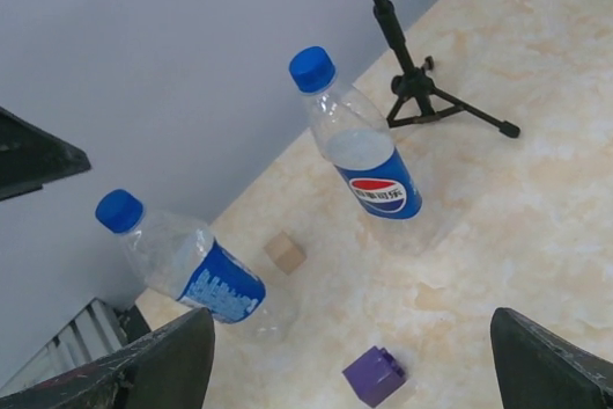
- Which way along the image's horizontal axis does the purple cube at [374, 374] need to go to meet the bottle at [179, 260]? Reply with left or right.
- Left.
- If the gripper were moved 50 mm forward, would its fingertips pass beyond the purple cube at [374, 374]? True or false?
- False.
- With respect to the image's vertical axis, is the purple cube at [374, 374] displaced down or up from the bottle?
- Down.
